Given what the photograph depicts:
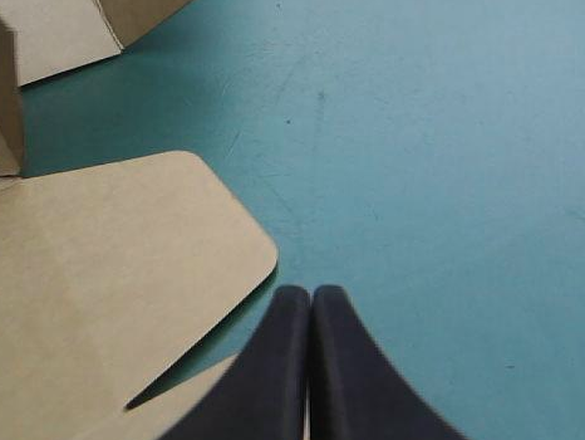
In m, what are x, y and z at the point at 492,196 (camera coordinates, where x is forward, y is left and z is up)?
(0.362, -0.117, 0.014)

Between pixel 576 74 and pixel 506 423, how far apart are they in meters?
0.284

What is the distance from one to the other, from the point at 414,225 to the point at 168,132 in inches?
6.92

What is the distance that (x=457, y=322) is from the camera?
30.4 cm

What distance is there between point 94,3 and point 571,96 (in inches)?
14.18

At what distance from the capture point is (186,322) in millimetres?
305

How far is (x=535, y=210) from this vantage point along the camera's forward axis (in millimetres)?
353

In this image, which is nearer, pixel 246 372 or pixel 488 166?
pixel 246 372

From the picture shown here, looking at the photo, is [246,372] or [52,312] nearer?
[246,372]

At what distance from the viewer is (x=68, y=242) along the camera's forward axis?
34.4cm

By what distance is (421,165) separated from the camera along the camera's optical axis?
382 millimetres

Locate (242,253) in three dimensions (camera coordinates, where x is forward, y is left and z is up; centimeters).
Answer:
(33.4, 2.6, -1.8)

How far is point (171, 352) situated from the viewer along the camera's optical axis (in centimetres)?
29.4

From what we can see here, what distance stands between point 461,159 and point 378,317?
0.433ft

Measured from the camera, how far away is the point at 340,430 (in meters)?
0.075

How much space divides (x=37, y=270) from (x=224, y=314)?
0.342 ft

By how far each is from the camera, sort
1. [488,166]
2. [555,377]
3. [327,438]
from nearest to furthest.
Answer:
[327,438] < [555,377] < [488,166]

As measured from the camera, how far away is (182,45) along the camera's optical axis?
489 mm

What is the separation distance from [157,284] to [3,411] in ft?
0.280

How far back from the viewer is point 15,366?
0.958ft

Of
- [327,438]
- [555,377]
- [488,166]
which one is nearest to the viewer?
[327,438]

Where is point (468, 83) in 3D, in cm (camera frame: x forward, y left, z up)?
(44.1, -12.8, 9.9)
